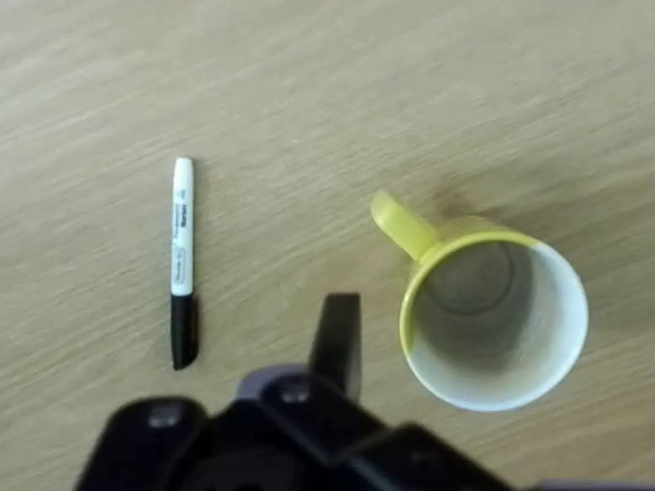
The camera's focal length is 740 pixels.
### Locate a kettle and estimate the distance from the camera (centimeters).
I can't tell, because I don't see any kettle.

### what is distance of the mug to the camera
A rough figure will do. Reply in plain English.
From the lens, the mug is about 45 cm away.

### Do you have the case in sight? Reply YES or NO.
NO

